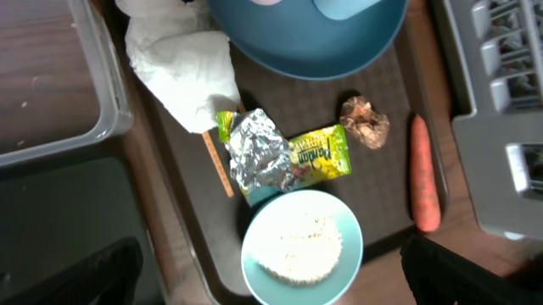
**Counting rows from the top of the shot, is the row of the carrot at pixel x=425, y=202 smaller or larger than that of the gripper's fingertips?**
smaller

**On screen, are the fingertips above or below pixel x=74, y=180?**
below

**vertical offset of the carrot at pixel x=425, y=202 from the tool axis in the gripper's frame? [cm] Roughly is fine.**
12 centimeters down

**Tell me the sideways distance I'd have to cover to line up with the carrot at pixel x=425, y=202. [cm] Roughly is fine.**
17 centimeters to the right

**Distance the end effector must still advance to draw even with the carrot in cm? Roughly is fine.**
19 centimeters

